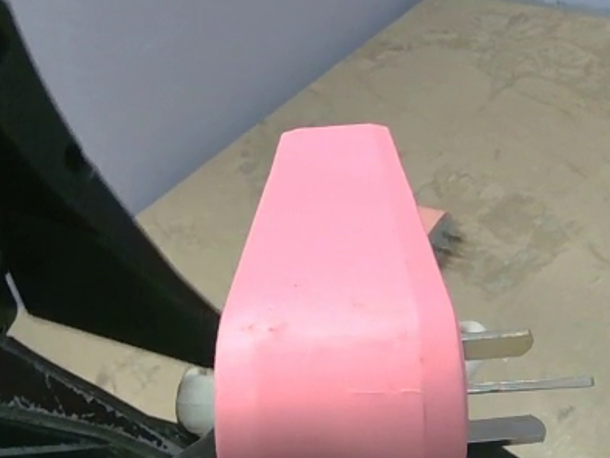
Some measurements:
Operator: What distance separates the spot at pixel x=523, y=151 from the camera (meters)? Just the number.
Robot: 0.517
Operator: What's the as-the-crow-flies distance from the spot at pixel x=523, y=151 to the spot at pixel x=219, y=289 (meters)? Just the number.
Robot: 0.266
Operator: How far would I have to move to get from the spot at pixel x=336, y=202 to the spot at pixel x=492, y=115 in a straight line (meters)? Just the number.
Robot: 0.486
Operator: What depth would a depth sensor at the camera report for the spot at pixel x=443, y=87 (meters)? Just the number.
Robot: 0.629
Operator: Is distance camera to the spot at pixel x=241, y=319 smaller than 0.06 m?
Robot: No.
Operator: Is the spot at pixel x=202, y=308 further away from the camera than the spot at pixel x=492, y=115?
Robot: No.
Operator: How far would I have to move to get from the spot at pixel x=241, y=319 to the spot at pixel x=202, y=308 in a straight line (meters)? Just the number.
Robot: 0.104
